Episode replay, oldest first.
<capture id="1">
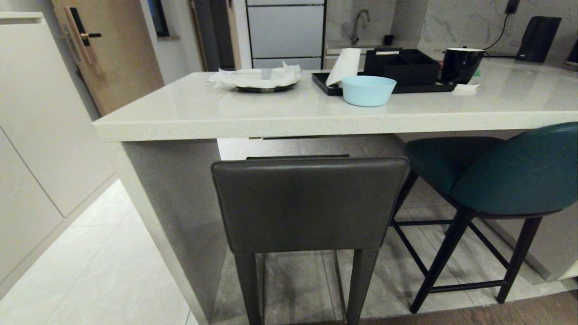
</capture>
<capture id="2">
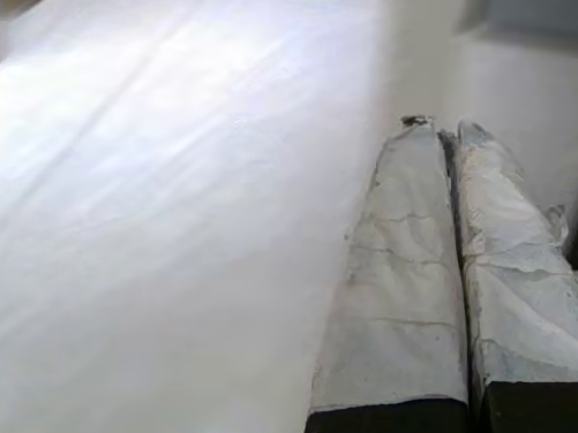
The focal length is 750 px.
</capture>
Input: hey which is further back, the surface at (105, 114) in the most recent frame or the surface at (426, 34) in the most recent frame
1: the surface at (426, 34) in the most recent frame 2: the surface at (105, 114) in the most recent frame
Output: 2: the surface at (105, 114) in the most recent frame
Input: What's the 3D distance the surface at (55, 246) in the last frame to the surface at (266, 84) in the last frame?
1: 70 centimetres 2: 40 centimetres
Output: 1: 70 centimetres
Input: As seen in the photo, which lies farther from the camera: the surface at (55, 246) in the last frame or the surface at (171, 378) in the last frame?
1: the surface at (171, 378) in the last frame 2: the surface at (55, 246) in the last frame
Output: 2: the surface at (55, 246) in the last frame
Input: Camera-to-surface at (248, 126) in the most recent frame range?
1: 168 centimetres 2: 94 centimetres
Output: 1: 168 centimetres
